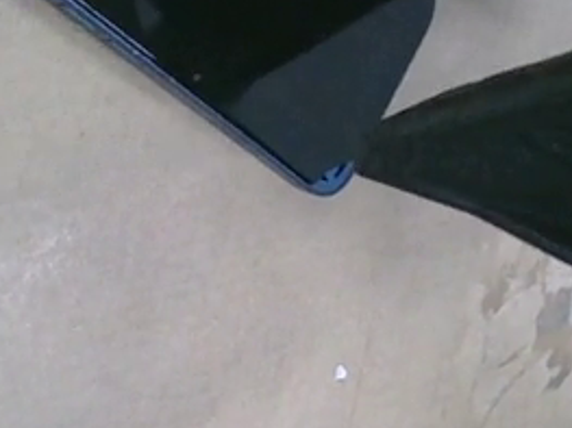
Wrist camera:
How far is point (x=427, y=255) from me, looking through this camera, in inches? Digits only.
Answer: 12.5
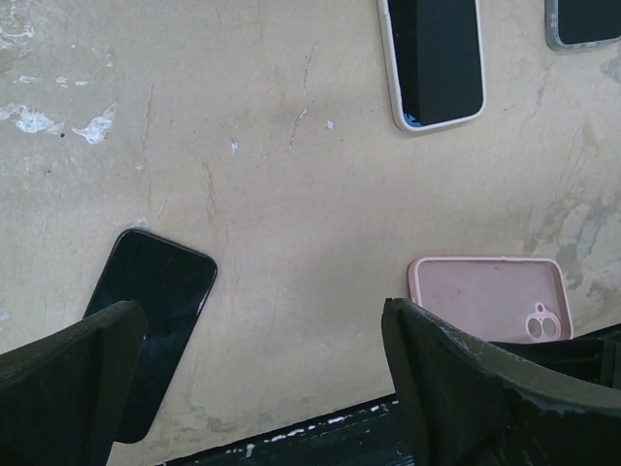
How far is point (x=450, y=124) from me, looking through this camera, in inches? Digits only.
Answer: 13.1
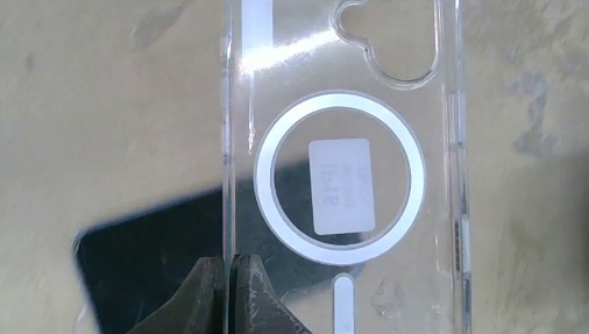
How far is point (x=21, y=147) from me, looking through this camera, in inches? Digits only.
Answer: 9.3
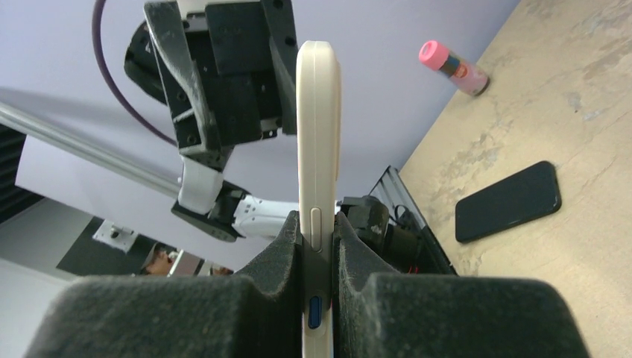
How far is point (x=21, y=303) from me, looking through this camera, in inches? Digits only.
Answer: 102.8
